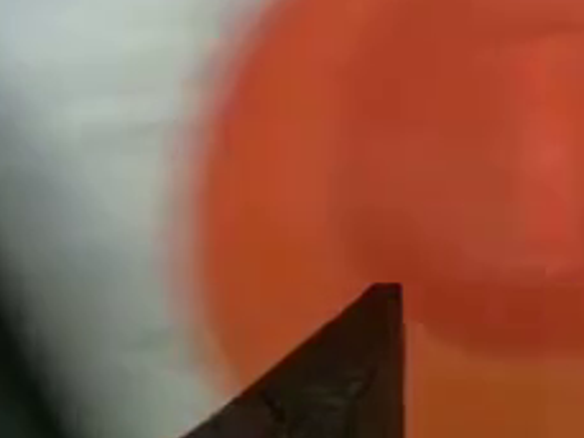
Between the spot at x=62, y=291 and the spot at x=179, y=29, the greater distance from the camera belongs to the spot at x=62, y=291.
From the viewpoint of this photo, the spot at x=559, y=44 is 19.2cm away.
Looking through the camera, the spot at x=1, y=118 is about 25.8cm away.
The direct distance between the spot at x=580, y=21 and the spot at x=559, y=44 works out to 0.7cm.
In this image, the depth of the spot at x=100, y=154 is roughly 25.6cm.
